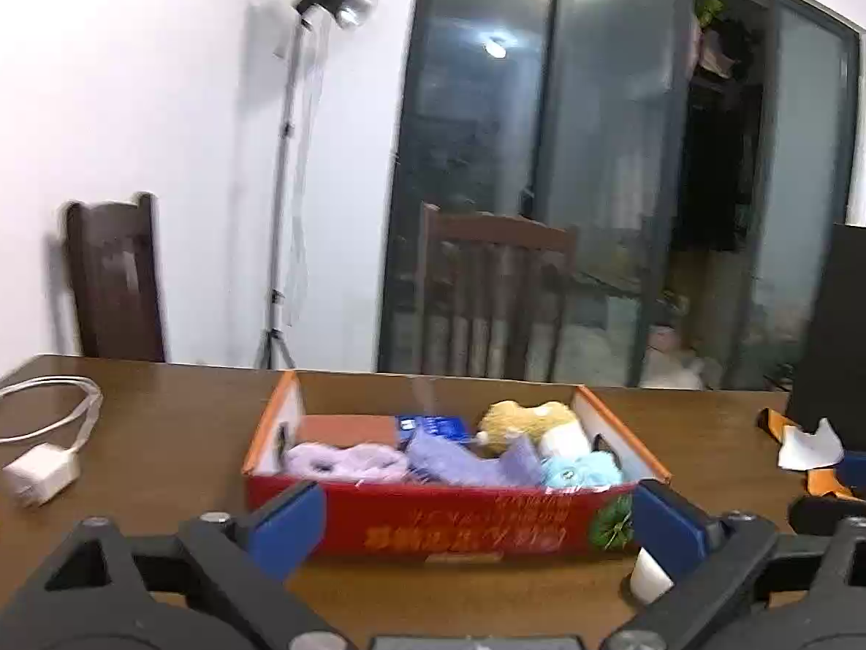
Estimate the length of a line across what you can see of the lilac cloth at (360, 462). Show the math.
Physical size ≈ 10.4 cm
Opposite edges: (284, 461), (408, 464)
Apparent size = √((408 − 284)² + (464 − 461)²) = 124 px
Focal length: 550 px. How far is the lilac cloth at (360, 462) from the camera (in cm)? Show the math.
Depth = focal length × physical size ÷ apparent size = 550 × 10.4 ÷ 124 = 46.1 cm
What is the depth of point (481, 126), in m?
2.034
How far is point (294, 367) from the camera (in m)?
1.947
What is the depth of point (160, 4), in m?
0.865
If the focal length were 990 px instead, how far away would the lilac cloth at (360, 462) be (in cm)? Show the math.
Depth = focal length × physical size ÷ apparent size = 990 × 10.4 ÷ 124 = 83.0 cm
